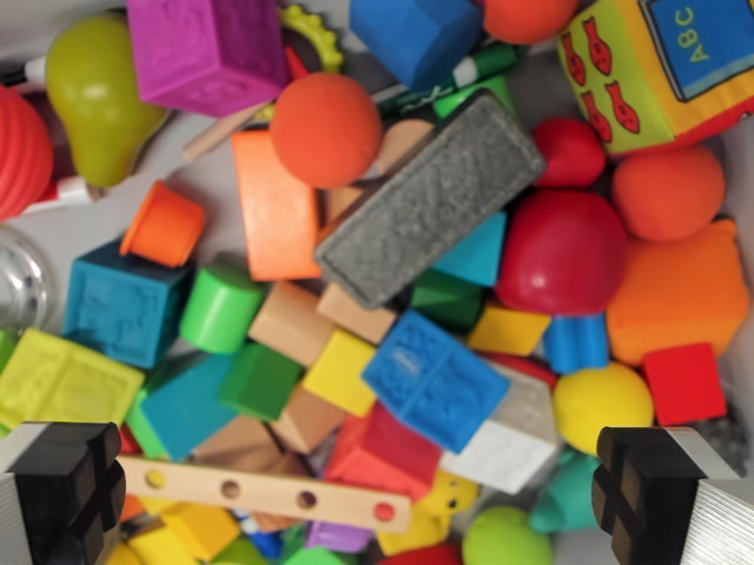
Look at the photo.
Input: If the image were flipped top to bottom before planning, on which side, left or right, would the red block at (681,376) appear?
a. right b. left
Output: a
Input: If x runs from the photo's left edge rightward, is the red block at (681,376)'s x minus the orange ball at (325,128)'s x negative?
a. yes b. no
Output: b
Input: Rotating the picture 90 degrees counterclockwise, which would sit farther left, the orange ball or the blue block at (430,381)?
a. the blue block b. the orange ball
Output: b
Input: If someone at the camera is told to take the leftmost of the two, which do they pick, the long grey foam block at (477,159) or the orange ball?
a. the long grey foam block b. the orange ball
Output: b
